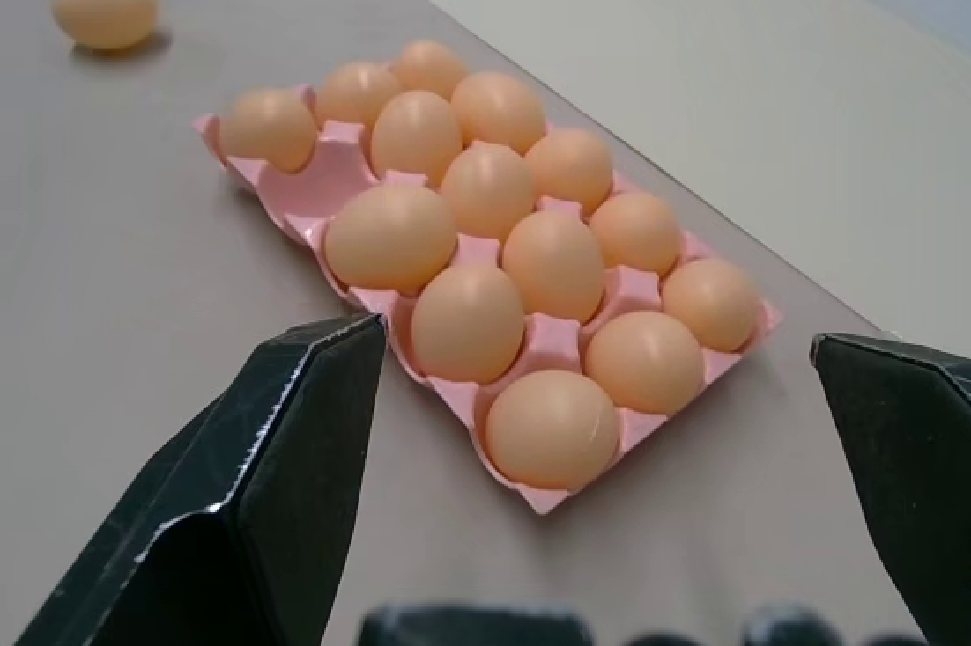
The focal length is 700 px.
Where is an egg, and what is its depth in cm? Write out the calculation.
Location: (554, 421)
Endpoints: (485, 422), (617, 435)
Apparent span = sqrt((617 - 485)^2 + (435 - 422)^2) = 133 px
Real span: about 4.1 cm
Distance from the camera = focal length * real span / apparent span = 700 * 4.1 / 133 = 21.6 cm
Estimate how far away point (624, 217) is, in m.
0.282
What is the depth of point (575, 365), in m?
0.237
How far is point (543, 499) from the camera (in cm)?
20.5
